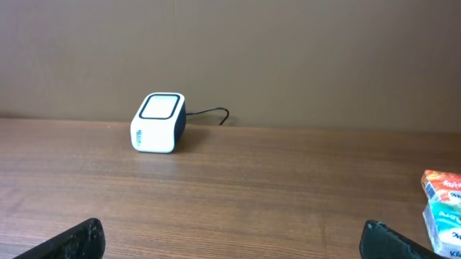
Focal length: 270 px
[INFO] end effector lateral offset to the orange snack packet near column 447, row 187: right: 29 centimeters
[INFO] the orange snack packet near column 447, row 187 distance from viewpoint: 36 centimeters
